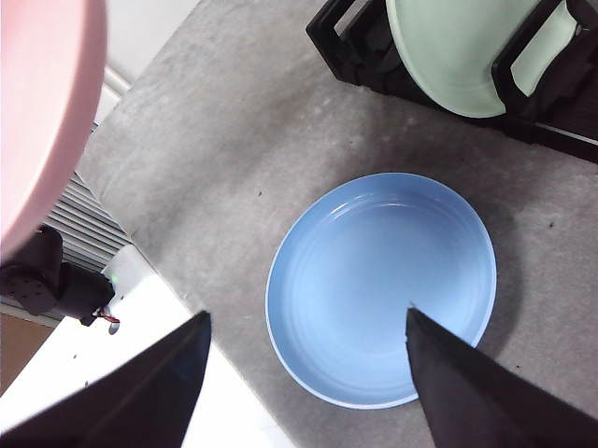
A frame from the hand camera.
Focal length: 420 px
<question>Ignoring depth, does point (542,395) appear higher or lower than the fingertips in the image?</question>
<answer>lower</answer>
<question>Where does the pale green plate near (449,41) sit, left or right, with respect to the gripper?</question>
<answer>right</answer>
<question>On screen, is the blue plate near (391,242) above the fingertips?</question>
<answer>yes</answer>
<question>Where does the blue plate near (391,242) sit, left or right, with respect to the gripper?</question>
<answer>right</answer>
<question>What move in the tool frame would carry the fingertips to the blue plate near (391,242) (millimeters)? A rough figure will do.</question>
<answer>74 millimeters right, 78 millimeters down and 235 millimeters forward</answer>
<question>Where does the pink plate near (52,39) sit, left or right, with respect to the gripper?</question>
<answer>left</answer>
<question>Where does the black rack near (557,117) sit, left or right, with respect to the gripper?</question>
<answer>right</answer>
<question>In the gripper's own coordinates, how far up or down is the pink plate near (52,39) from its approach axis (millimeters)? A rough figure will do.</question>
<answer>80 millimeters up</answer>
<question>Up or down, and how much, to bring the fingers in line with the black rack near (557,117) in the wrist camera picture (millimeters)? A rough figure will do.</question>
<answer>29 millimeters up</answer>
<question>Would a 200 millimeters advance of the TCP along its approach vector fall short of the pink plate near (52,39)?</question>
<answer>no</answer>
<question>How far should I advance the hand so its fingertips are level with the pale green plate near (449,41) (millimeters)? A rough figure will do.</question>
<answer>248 millimeters</answer>
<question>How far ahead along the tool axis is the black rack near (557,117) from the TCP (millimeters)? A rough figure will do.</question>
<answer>240 millimeters</answer>
